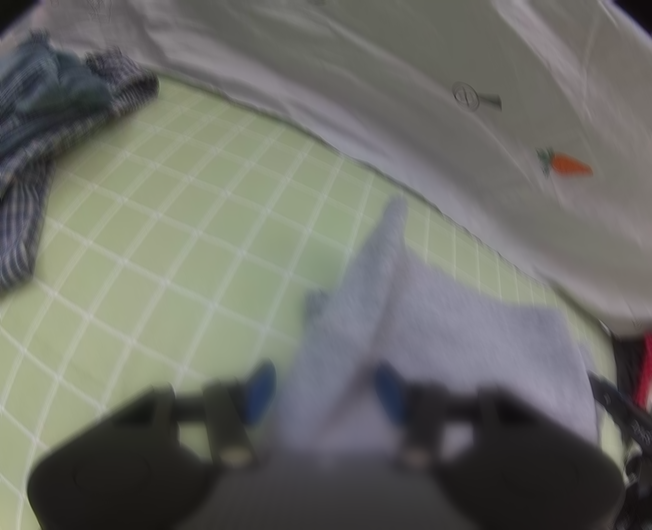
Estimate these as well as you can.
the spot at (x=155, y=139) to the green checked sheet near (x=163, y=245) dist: 13.3 centimetres
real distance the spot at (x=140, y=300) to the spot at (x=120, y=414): 12.4 centimetres
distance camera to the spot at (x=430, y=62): 22.6 centimetres
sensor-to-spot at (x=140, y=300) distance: 17.4 centimetres
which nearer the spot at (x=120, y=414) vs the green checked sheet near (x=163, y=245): the spot at (x=120, y=414)
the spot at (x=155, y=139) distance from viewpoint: 23.5 centimetres
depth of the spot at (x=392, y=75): 25.5 centimetres
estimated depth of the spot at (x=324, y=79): 28.3 centimetres
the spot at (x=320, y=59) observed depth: 26.2 centimetres
